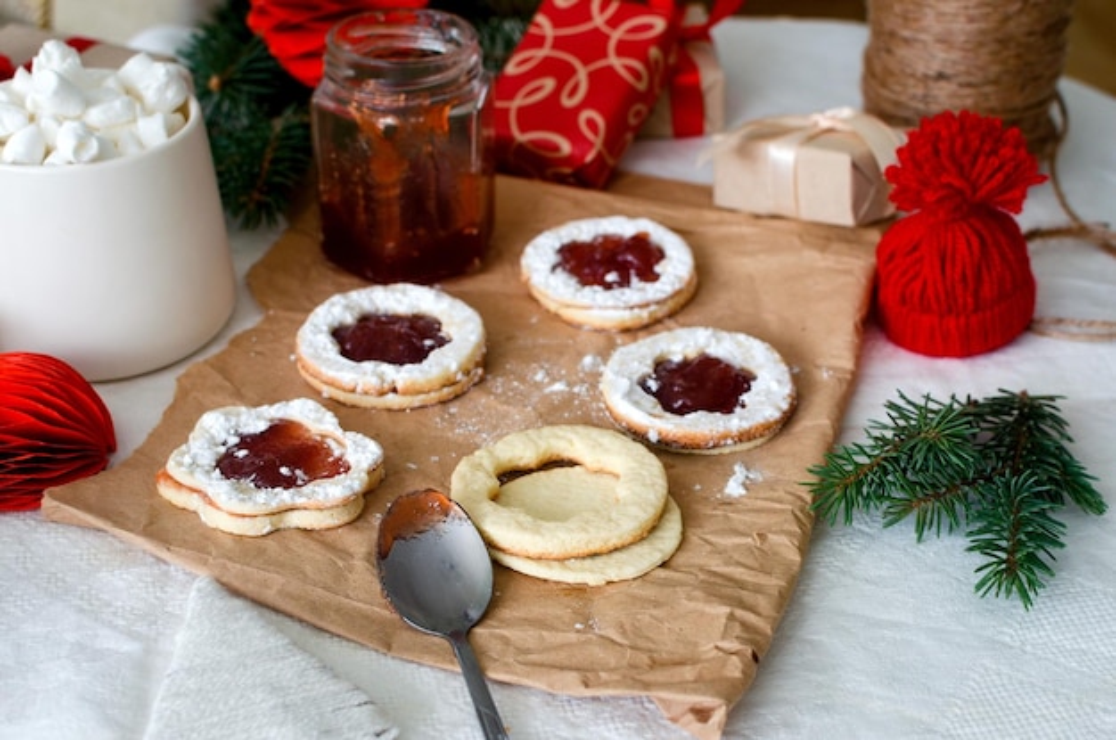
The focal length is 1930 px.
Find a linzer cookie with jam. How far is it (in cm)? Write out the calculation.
Pixel: (271, 469)
Edge pixels: (155, 475), (382, 466)
Apparent size = √((382 − 155)² + (475 − 466)²) = 227 px
Actual size ≈ 7.1 cm
Distance = focal length × actual size ÷ apparent size = 1930 × 7.1 ÷ 227 = 60.4 cm
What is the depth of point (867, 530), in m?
0.610
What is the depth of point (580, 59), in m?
0.804
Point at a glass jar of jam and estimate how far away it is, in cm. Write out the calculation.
Pixel: (405, 145)
Edge pixels: (398, 9), (409, 280)
Apparent size = √((409 − 398)² + (280 − 9)²) = 271 px
Actual size ≈ 9.9 cm
Distance = focal length × actual size ÷ apparent size = 1930 × 9.9 ÷ 271 = 70.5 cm
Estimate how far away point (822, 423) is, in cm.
64.7
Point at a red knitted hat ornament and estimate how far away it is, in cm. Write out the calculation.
Pixel: (958, 238)
Edge pixels: (945, 355), (970, 113)
Apparent size = √((970 − 945)² + (355 − 113)²) = 243 px
Actual size ≈ 8.5 cm
Distance = focal length × actual size ÷ apparent size = 1930 × 8.5 ÷ 243 = 67.5 cm
